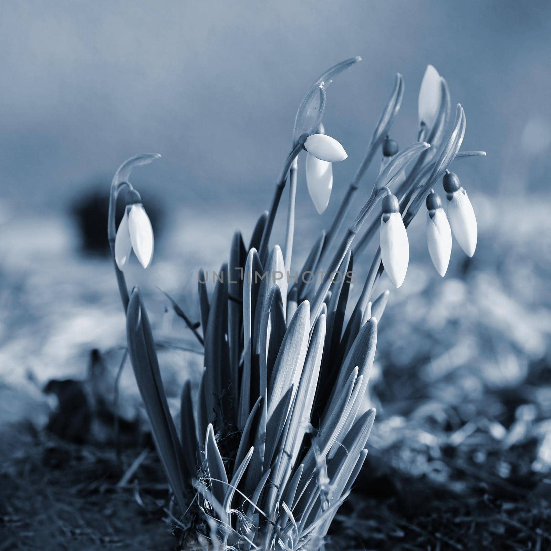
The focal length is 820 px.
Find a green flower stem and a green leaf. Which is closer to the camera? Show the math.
Green flower stem: at (344, 250), depth: about 23.8 cm
Green leaf: at (154, 395), depth: about 26.9 cm
Comparison: 23.8 < 26.9
Answer: green flower stem
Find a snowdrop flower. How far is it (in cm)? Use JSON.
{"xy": [393, 241], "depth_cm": 22.3}
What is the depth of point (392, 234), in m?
0.22
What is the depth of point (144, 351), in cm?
26.3
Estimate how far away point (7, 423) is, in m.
0.40
